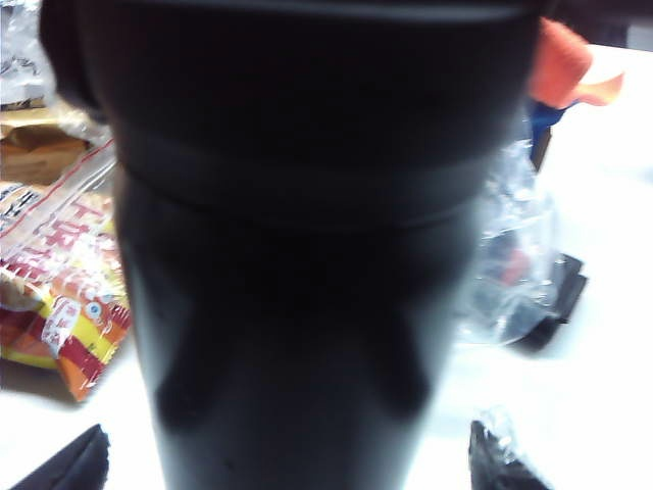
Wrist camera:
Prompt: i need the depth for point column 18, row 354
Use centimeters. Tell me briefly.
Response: Looking through the camera, point column 18, row 354 is about 22.5 centimeters away.

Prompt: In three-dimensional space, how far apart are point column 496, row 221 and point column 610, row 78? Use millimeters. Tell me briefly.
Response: The straight-line distance between point column 496, row 221 and point column 610, row 78 is 244 millimeters.

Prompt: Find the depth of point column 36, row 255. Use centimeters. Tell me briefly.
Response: The camera is separated from point column 36, row 255 by 23.9 centimeters.

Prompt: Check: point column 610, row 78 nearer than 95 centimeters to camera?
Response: Yes

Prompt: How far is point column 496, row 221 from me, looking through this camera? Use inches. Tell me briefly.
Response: From the lens, point column 496, row 221 is about 9.1 inches away.

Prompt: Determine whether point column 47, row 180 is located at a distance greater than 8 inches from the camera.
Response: Yes

